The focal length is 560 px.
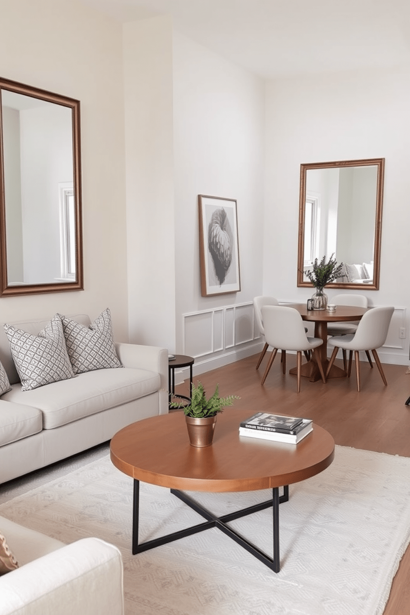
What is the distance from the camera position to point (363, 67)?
6332 millimetres

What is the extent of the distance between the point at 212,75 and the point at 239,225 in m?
1.66

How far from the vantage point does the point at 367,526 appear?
2625mm

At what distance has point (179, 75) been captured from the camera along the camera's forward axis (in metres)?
5.14

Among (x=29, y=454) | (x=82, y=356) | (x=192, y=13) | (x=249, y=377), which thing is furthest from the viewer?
(x=249, y=377)

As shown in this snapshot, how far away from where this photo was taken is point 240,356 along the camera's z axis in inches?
263

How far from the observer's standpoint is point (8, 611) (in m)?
1.11

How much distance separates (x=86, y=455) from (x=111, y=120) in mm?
3012

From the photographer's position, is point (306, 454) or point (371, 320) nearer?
point (306, 454)

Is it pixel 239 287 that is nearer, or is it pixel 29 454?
pixel 29 454

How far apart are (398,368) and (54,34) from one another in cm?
472

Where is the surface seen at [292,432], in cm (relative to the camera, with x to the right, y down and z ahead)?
(39, 56, 251)

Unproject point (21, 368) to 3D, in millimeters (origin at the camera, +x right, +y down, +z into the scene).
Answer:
(-1154, 381, 3520)

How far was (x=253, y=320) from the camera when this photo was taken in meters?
6.96

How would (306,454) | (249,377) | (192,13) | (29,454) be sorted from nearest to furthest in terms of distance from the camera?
(306,454) < (29,454) < (192,13) < (249,377)

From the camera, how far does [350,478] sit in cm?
317

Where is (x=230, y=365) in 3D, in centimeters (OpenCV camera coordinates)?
(29, 66, 629)

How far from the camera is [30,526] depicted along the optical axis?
8.52 feet

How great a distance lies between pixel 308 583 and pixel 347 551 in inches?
12.4

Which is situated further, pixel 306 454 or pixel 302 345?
pixel 302 345

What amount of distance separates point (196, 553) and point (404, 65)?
18.8ft

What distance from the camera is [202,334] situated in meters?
5.82

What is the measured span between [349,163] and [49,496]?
5.12 metres
